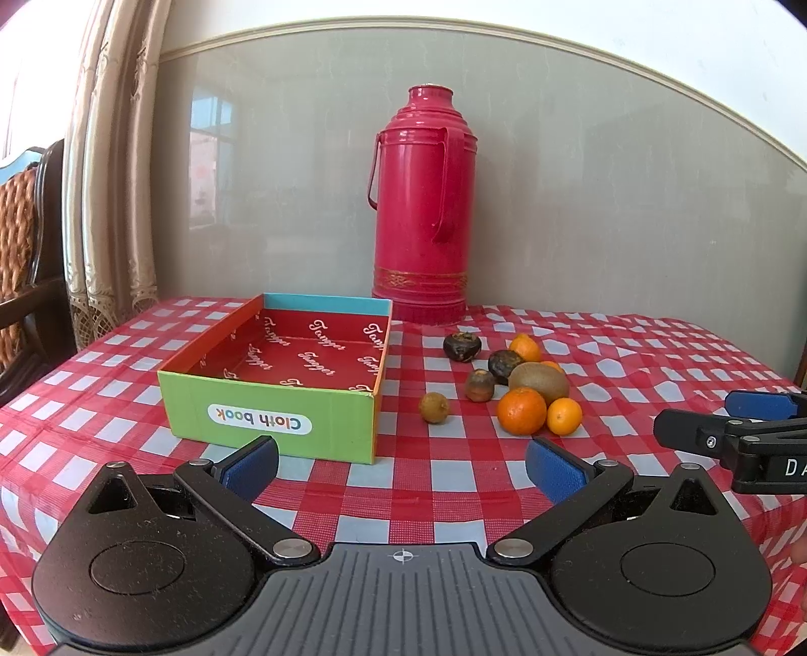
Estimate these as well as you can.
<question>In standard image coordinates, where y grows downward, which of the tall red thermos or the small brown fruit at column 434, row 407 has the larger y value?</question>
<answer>the small brown fruit</answer>
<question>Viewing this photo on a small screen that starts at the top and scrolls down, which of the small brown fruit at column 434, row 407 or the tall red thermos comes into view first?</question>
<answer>the tall red thermos</answer>
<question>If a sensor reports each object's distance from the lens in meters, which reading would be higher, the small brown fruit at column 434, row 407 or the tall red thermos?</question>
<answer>the tall red thermos</answer>
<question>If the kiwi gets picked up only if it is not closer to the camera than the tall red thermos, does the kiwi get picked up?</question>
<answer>no</answer>
